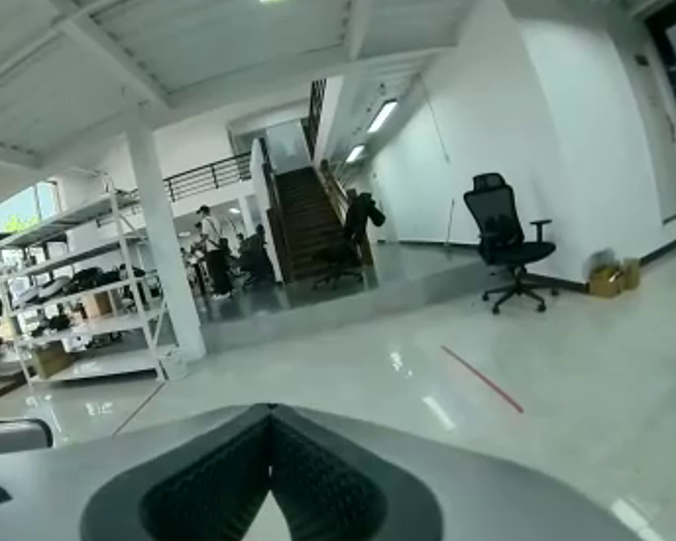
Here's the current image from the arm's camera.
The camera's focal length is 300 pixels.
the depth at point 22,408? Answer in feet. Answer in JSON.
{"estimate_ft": 6.0}

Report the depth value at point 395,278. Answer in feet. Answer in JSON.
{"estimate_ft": 11.2}

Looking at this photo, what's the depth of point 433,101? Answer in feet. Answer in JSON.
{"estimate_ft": 12.2}

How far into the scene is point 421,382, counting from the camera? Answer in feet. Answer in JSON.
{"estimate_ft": 5.7}

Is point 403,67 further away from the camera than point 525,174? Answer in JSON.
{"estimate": true}

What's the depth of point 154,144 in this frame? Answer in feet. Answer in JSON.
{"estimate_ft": 8.7}

